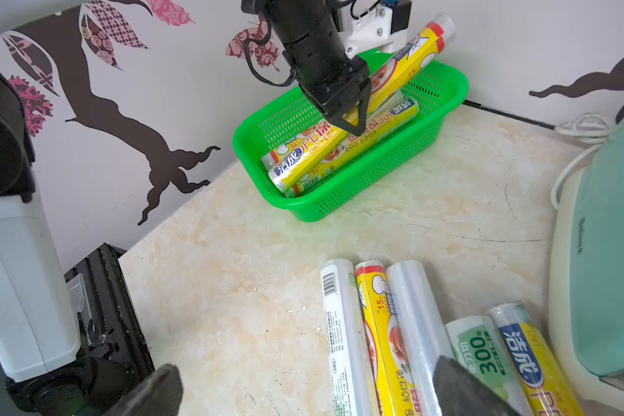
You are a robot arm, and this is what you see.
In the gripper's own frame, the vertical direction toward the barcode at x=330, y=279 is down.
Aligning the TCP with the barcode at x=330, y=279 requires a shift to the right.
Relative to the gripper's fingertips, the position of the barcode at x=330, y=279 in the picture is higher.
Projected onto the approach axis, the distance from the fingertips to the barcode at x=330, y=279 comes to 22.0 centimeters.
